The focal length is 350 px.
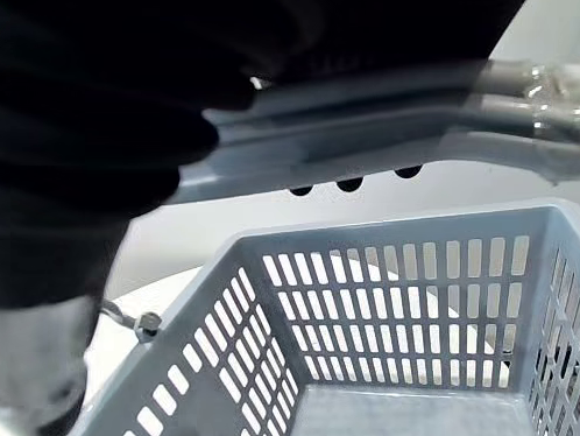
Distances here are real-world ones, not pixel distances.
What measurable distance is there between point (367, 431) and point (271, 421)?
3.50 inches

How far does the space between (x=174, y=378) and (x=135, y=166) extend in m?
0.300

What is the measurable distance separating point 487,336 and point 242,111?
1.115 feet

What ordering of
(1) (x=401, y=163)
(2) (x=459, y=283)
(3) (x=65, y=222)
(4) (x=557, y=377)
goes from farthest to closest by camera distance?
1. (2) (x=459, y=283)
2. (4) (x=557, y=377)
3. (1) (x=401, y=163)
4. (3) (x=65, y=222)

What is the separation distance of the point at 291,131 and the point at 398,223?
194 millimetres

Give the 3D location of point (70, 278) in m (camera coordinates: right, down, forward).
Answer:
(-0.052, 0.014, 0.085)

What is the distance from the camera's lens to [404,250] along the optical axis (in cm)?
30.7

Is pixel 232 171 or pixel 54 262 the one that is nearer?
pixel 54 262

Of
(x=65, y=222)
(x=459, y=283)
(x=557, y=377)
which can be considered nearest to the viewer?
(x=65, y=222)

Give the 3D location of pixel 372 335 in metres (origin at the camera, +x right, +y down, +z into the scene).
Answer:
(0.089, 0.127, 0.374)

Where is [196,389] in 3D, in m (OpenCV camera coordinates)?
(-0.065, 0.120, 0.241)

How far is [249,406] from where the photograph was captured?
0.300 metres

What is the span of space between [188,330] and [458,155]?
0.682 ft

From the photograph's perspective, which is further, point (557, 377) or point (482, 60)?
point (557, 377)

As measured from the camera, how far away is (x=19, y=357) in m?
0.095

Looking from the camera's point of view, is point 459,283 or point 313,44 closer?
point 313,44

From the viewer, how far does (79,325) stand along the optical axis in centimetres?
10.1

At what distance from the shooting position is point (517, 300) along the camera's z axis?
28.9cm

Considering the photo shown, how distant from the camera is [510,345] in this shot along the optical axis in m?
0.309

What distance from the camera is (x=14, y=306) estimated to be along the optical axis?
0.283ft

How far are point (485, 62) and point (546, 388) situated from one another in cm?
26.7

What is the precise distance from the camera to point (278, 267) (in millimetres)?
346

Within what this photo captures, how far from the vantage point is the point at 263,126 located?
10.0cm
